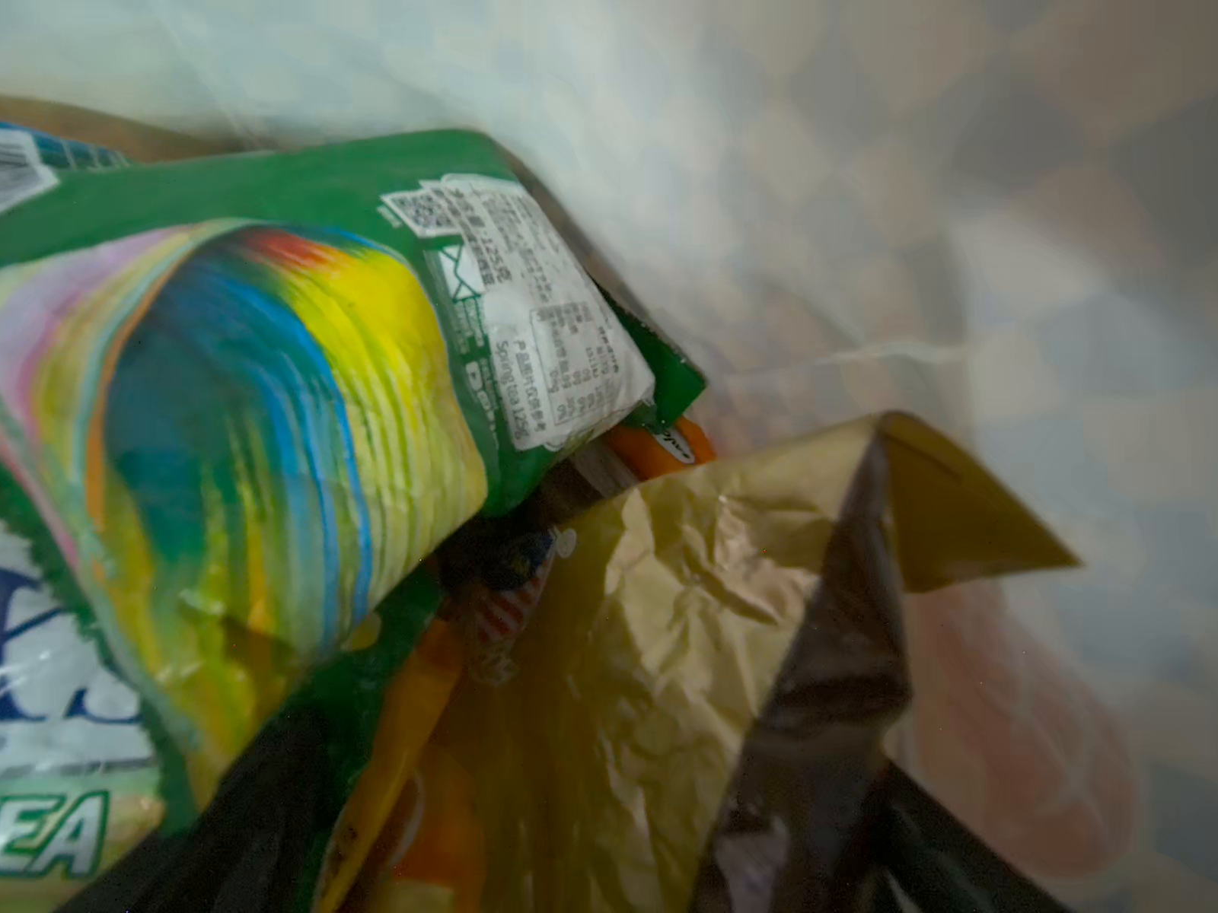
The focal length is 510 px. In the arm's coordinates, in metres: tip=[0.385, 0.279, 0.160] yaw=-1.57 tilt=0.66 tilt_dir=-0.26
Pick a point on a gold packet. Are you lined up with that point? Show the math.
Gold packet: pixel (671, 632)
Spot straight below the gripper: (556, 730)
Gap right in the image ≈ 0.010 m
Gap up in the image ≈ 0.021 m
Image right, in the arm's axes = (cos(yaw), sin(yaw)) = (cos(-1.57), sin(-1.57)) = (0.001, -1.000)
Image up, in the arm's axes = (-sin(yaw), cos(yaw)) = (1.000, 0.001)
Move = gap right × image right + gap up × image up = 0.010 × (0.001, -1.000) + 0.021 × (1.000, 0.001) = (0.021, -0.010) m
Goal = tip + move = (0.385, 0.279) + (0.021, -0.010) = (0.406, 0.269) m
Distance to move = √(0.021² + (-0.010)²) = 0.023 m
Lined up (within 0.02 m)? 0.023 ≥ 0.02, so no
